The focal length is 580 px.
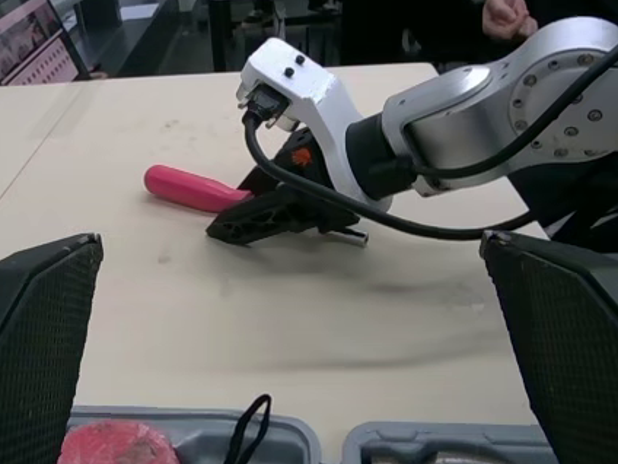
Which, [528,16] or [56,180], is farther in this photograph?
[528,16]

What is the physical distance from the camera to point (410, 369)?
0.29 meters

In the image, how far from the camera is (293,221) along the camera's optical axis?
1.125 feet

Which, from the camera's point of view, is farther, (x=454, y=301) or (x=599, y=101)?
(x=454, y=301)

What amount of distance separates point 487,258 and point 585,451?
0.122 feet

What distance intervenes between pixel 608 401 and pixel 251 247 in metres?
0.31

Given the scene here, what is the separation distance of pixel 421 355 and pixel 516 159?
109 millimetres

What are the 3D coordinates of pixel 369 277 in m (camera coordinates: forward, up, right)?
(0.346, -0.027, 0.035)

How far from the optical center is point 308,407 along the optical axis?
0.27 metres

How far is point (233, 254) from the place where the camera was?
1.206ft

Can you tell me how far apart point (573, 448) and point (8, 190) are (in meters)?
0.47

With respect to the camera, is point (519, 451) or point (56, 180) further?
point (56, 180)

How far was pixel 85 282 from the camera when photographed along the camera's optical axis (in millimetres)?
92

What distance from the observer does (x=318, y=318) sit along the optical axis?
1.048 feet

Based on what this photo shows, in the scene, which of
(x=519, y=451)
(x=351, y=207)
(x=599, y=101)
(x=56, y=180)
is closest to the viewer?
(x=519, y=451)

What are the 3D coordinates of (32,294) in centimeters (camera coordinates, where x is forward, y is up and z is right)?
(7.0, -0.8, -3.5)

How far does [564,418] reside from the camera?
83 millimetres

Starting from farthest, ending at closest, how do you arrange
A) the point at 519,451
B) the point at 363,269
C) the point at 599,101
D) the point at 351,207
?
the point at 363,269 > the point at 351,207 > the point at 599,101 > the point at 519,451

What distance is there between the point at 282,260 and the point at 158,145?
213 millimetres

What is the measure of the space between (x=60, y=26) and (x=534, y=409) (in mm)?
1150

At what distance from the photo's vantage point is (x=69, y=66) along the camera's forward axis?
41.09 inches

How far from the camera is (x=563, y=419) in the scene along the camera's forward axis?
0.275 feet

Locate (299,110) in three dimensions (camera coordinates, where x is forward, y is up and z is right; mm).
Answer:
(317, 68, -6)
